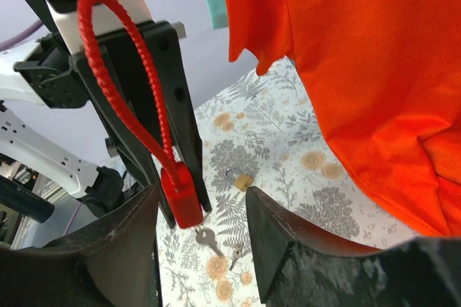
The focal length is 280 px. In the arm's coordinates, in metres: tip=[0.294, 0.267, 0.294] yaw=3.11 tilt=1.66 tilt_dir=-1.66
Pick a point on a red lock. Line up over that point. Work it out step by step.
Red lock: at (183, 199)
Going straight down, the gripper lands: below the picture
Error right in the picture ≈ -0.020 m
Error up in the picture ≈ 0.008 m
Picture right, in the arm's axes = (cos(yaw), sin(yaw)) = (cos(3.11), sin(3.11)) = (-1.000, 0.032)
Picture up, in the arm's axes = (-sin(yaw), cos(yaw)) = (-0.032, -1.000)
Move = error right · picture right + error up · picture up = -0.020 · (-1.000, 0.032) + 0.008 · (-0.032, -1.000) = (0.020, -0.009) m
Target = tip + move = (0.294, 0.267) + (0.020, -0.009) = (0.314, 0.258) m
Length of the move = √(0.020² + (-0.009)²) = 0.022 m
Lined up before the move (within 0.02 m)? 0.022 ≥ 0.02, so no
